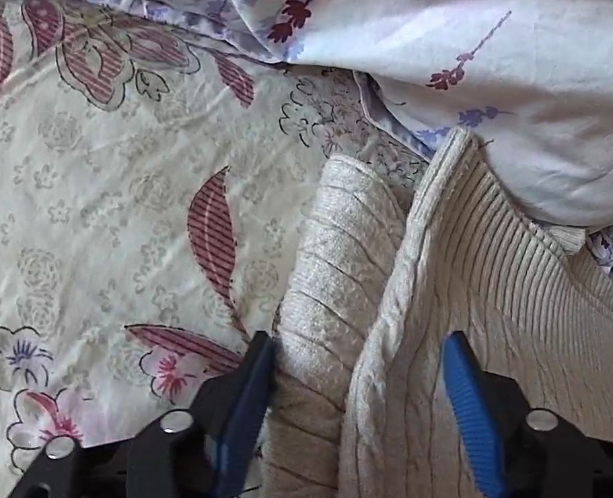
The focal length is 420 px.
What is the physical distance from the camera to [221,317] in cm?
12.1

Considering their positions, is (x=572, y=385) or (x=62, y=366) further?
(x=572, y=385)

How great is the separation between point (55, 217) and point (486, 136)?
6.23 inches

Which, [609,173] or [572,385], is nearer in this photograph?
[609,173]

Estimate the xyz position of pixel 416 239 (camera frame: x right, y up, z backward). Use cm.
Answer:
(3.6, 0.3, -13.3)

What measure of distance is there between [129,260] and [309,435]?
0.069 metres

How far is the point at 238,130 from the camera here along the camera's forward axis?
14.1 centimetres

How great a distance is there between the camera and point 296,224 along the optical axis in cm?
14.5

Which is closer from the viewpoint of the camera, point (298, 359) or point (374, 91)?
point (298, 359)

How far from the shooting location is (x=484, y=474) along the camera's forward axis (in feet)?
0.227

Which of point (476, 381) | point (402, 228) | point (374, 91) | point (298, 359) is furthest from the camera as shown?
point (374, 91)

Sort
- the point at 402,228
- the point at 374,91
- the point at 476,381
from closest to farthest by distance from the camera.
the point at 476,381, the point at 402,228, the point at 374,91

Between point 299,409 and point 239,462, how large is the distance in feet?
0.105

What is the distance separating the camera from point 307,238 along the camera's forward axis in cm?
13.5

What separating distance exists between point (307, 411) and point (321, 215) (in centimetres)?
6.3

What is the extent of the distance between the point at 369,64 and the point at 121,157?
0.277ft

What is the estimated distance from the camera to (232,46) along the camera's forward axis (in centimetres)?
14.9

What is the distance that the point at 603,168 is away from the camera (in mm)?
141

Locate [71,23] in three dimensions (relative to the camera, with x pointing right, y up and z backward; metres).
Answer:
(-0.090, 0.081, -0.119)

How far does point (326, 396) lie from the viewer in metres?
0.107

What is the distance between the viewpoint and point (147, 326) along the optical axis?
109 mm

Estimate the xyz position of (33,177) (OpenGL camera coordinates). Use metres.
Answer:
(-0.081, 0.020, -0.101)

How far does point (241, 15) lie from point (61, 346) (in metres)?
0.114
